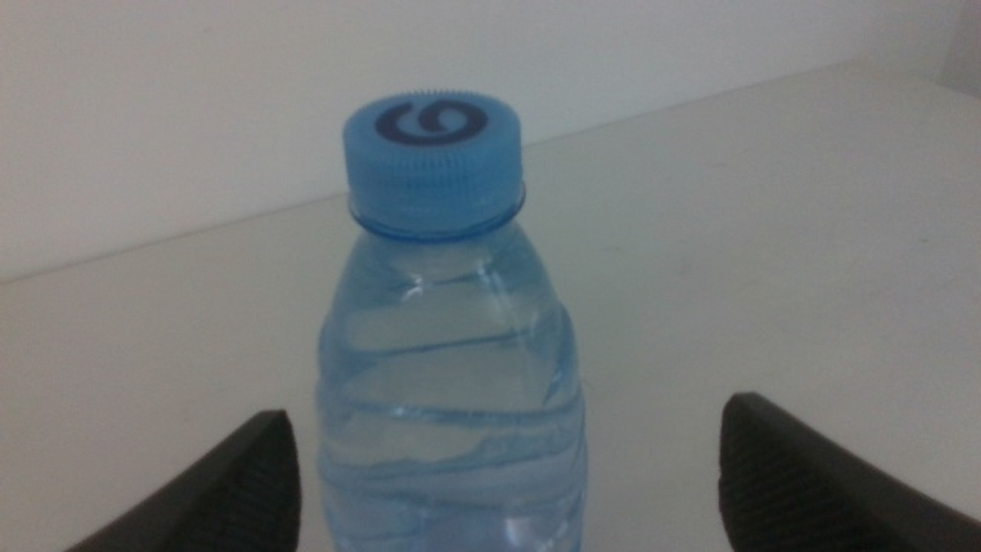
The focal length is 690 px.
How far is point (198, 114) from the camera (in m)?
0.38
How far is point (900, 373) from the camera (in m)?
0.31
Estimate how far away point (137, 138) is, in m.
0.37
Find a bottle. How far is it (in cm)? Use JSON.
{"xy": [451, 462], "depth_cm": 26.9}
